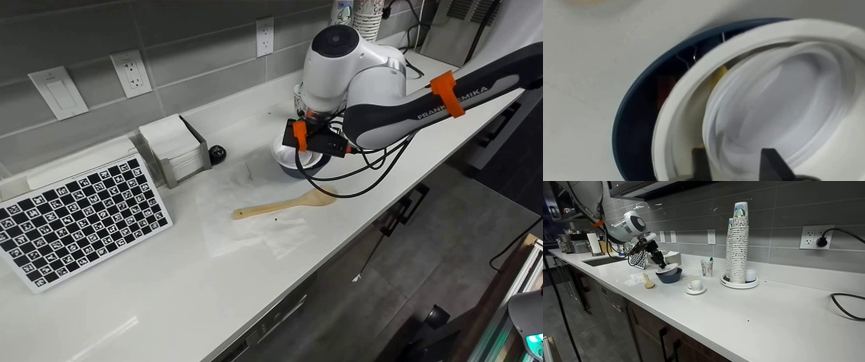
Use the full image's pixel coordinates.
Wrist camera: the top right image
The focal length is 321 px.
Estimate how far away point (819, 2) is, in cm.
21.9
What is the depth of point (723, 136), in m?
0.207
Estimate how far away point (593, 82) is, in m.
0.249
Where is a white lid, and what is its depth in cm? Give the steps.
Pixel: (786, 103)
Edge pixels: (703, 138), (856, 79)
Span in pixels = sqrt((856 - 703)^2 + (138 - 79)^2) = 164 px
True span ≈ 9.7 cm
Distance from the camera = focal length * true span / span in pixels = 321 * 9.7 / 164 = 19.0 cm
